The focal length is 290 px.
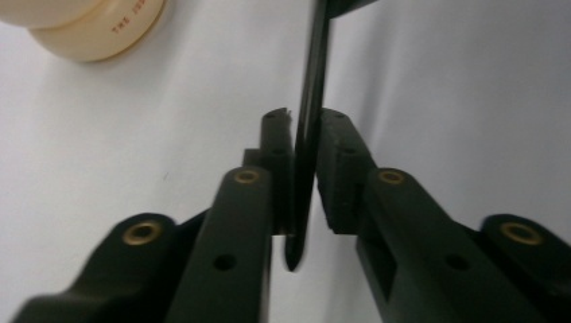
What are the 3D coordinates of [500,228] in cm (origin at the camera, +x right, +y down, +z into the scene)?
(4.6, 1.4, 6.2)

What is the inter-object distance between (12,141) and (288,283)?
0.22m

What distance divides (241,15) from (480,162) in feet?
0.51

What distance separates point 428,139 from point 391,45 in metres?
0.05

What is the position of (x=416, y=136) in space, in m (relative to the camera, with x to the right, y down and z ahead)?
(0.061, -0.012, 0.136)

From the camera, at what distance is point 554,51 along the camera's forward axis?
0.13 meters

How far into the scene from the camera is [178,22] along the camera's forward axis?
0.20 meters

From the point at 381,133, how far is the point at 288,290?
0.09m

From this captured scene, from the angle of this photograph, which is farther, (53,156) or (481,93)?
(53,156)

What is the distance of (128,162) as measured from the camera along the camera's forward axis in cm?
17.6

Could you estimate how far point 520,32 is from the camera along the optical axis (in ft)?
0.45

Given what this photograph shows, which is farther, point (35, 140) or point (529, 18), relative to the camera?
point (35, 140)

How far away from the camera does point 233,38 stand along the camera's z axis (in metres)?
0.18

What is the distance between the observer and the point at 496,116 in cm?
13.0

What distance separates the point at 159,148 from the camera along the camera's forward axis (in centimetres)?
17.3

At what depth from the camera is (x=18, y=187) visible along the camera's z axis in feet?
0.64

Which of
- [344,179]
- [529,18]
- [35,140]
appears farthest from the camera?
[35,140]

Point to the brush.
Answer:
[306,135]
